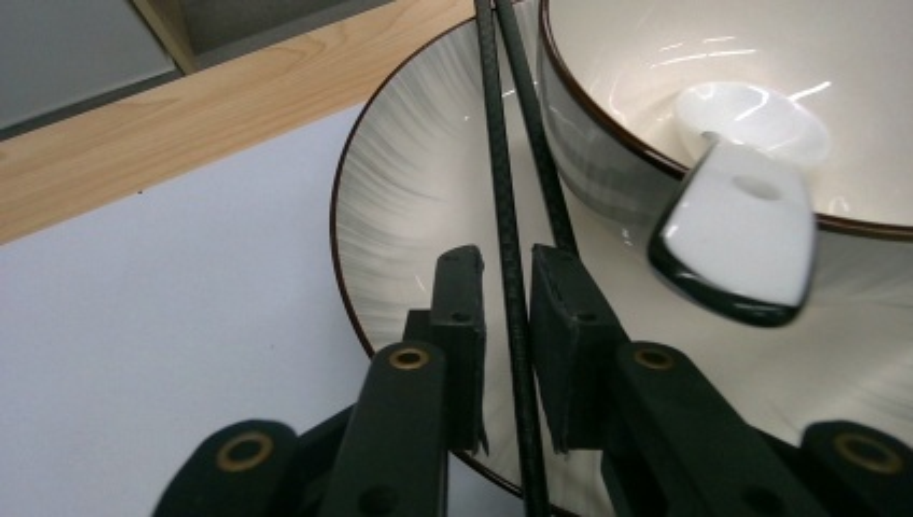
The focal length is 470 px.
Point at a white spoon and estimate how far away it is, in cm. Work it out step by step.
Pixel: (733, 235)
Endpoints: (681, 191), (813, 216)
Span in pixels = sqrt((813 - 681)**2 + (216 - 191)**2) = 134 px
True span ~ 1.6 cm
Depth = focal length * true span / span in pixels = 470 * 1.6 / 134 = 5.6 cm
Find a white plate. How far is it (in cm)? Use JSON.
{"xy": [810, 371], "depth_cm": 12.1}
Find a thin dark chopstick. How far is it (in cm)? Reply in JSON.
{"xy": [502, 184], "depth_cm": 11.0}
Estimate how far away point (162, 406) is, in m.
0.140
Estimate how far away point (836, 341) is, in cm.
12.4
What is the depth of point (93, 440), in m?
0.136
